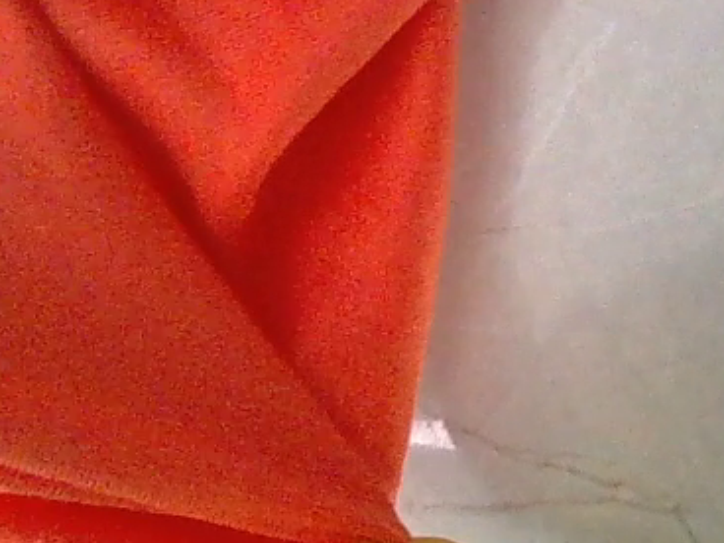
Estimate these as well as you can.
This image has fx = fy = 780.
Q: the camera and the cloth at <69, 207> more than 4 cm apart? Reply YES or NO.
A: YES
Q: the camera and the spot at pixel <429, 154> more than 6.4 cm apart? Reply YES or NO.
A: YES
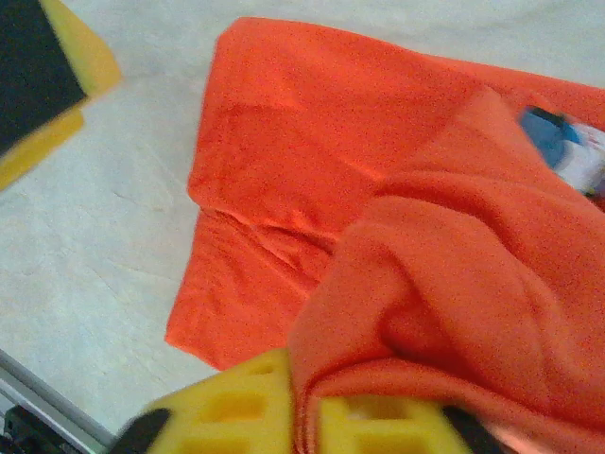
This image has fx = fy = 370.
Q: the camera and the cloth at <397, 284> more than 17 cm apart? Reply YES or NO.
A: NO
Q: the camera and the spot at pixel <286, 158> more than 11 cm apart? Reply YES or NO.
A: YES
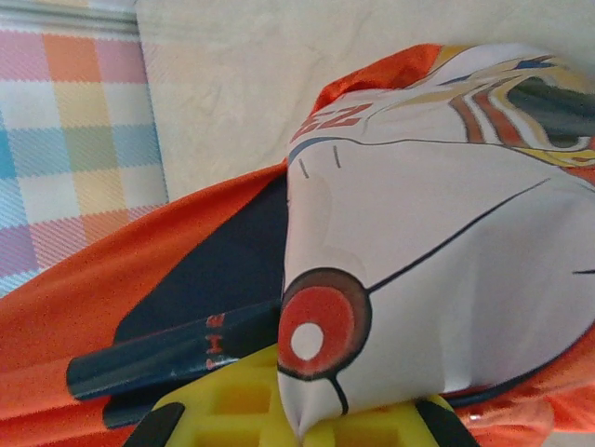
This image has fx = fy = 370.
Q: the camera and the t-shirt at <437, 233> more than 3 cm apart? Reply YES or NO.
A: YES
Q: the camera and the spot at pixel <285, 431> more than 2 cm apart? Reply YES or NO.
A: YES
